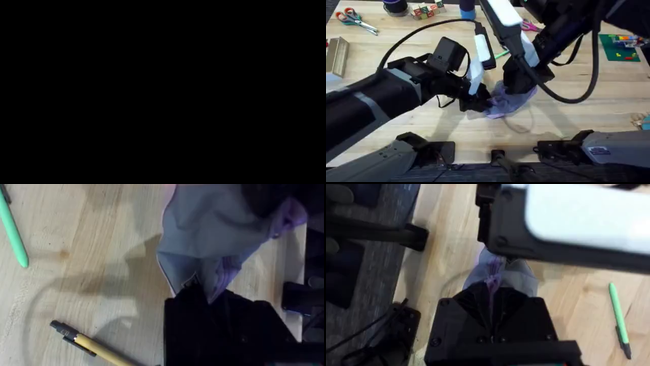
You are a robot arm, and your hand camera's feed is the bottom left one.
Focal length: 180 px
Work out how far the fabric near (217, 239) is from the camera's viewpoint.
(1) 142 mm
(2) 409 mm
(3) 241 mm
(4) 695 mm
1

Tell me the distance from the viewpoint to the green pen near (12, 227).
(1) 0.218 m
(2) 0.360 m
1

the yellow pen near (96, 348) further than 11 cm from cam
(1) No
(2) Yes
2

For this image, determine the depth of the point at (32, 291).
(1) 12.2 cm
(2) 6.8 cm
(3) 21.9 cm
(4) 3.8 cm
3

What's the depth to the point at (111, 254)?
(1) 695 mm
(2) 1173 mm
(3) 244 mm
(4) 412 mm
3

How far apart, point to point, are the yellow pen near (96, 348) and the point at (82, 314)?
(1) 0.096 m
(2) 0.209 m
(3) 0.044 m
3

